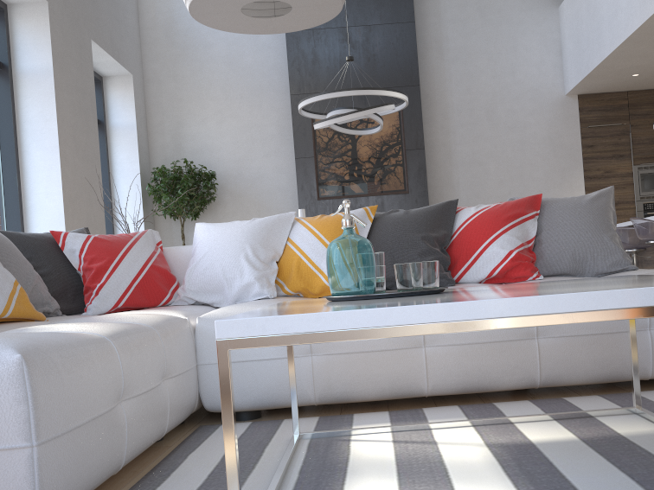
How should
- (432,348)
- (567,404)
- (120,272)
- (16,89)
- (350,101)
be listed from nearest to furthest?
(567,404)
(432,348)
(120,272)
(16,89)
(350,101)

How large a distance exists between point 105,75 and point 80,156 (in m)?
2.16

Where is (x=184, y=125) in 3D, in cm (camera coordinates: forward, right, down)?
(933, -169, -142)

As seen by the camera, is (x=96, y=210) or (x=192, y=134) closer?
(x=96, y=210)

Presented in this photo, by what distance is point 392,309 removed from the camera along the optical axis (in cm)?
131

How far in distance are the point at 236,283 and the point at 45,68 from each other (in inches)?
161

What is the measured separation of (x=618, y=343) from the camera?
2.71 meters

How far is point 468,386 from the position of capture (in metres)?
2.75

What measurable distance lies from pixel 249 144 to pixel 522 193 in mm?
3314

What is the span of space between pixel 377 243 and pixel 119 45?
6.04 meters

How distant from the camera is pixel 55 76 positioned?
6652 mm

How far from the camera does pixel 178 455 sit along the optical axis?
2304 mm

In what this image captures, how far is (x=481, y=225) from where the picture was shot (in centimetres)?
344

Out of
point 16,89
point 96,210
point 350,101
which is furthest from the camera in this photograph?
point 350,101

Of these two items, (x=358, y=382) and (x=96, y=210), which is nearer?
(x=358, y=382)

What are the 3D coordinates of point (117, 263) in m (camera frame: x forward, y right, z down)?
(3.41, -0.91, 0.08)

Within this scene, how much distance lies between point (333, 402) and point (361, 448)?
640 millimetres

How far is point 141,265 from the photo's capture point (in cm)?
347

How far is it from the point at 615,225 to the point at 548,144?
580cm

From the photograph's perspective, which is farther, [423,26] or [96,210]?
[423,26]

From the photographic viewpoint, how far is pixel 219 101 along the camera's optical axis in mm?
9322

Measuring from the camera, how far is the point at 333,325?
1.31 metres

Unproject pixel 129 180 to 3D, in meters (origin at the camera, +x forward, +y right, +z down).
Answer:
(8.88, -2.23, -0.73)
